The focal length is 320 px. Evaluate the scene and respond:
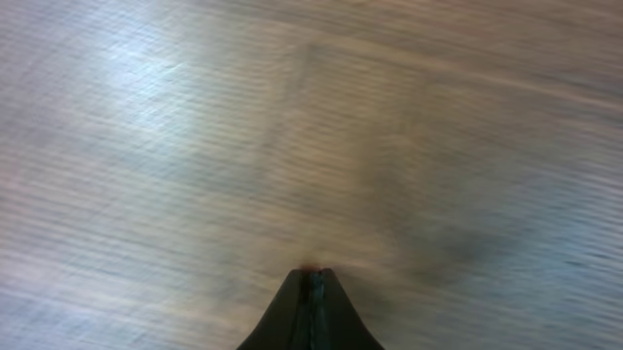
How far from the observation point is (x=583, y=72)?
0.303 ft

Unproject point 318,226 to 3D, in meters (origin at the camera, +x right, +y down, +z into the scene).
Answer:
(0.002, 0.015, 0.095)

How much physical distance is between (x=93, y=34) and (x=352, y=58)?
75 mm

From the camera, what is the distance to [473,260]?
9.6cm

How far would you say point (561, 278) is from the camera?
0.10 metres

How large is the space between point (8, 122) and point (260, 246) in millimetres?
83

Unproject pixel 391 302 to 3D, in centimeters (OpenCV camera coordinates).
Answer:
(2.4, 3.9, 9.7)

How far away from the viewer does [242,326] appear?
97 mm

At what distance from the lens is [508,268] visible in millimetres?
97

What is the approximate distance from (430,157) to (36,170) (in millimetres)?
118

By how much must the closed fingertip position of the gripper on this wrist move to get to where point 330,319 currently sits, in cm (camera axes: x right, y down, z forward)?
(0.5, -0.4, -3.1)

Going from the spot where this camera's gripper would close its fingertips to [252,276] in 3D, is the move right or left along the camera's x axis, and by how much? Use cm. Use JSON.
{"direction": "left", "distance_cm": 1.7}

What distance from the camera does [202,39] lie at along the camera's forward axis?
0.09 m

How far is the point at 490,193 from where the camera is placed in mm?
95

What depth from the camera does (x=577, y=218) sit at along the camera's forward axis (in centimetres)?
9.6

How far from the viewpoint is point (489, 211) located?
0.313ft

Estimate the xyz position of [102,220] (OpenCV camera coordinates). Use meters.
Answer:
(-0.064, 0.013, 0.095)

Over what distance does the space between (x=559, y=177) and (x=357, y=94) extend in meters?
0.07

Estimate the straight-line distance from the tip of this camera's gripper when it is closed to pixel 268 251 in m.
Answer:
0.02
